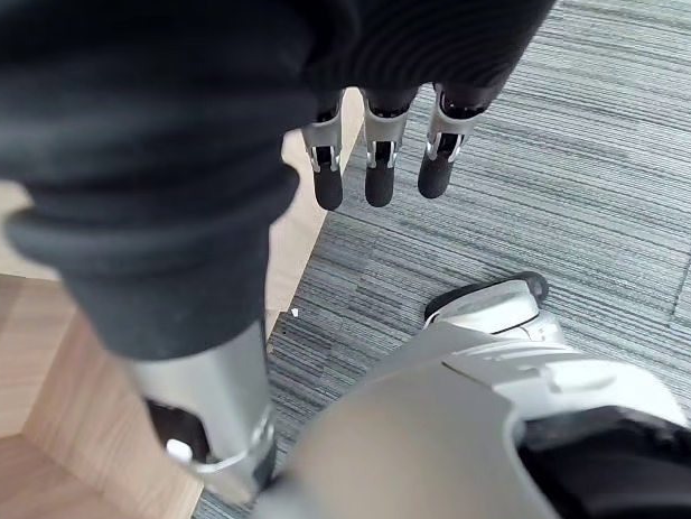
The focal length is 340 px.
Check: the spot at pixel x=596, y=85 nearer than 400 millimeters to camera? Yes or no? no
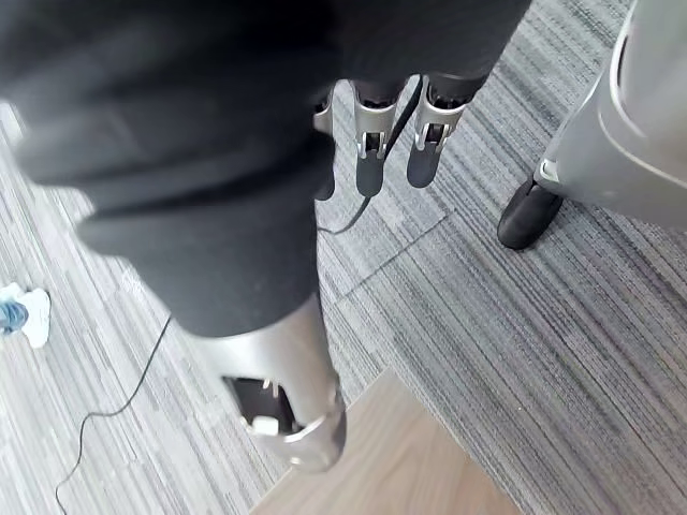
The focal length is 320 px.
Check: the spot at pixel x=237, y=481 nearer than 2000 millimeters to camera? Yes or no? yes
